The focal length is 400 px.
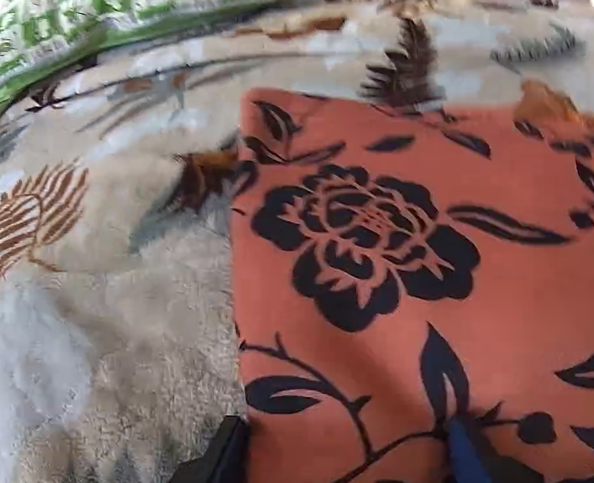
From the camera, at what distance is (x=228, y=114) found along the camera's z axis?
0.902ft

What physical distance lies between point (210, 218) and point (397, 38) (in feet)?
0.916

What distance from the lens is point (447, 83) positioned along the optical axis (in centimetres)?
28.4

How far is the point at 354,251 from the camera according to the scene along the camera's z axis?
0.136 m

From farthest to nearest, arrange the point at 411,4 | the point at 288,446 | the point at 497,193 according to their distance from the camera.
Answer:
the point at 411,4 > the point at 497,193 > the point at 288,446

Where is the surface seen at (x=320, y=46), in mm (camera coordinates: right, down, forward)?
(16, -183, 343)

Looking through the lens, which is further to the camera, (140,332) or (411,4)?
(411,4)

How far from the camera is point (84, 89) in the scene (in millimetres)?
386

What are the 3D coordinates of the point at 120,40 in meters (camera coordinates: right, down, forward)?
(-0.221, -0.257, 0.419)

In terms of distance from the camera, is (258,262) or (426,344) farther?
(258,262)

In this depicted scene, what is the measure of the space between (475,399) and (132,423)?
11.3 centimetres

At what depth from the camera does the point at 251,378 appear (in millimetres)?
110

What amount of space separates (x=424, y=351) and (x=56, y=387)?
138 mm

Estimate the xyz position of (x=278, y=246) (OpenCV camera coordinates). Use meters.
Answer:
(-0.007, 0.002, 0.141)

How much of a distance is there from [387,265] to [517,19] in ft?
1.566

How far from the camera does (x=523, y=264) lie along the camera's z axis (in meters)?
0.123

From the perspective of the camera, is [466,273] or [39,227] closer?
[466,273]

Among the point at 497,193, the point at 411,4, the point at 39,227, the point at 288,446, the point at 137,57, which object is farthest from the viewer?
the point at 411,4

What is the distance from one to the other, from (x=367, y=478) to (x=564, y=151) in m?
0.176

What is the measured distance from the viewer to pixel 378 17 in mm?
388

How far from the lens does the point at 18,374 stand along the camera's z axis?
13.5cm

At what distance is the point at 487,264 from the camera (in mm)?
125

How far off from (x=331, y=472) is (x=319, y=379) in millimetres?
27
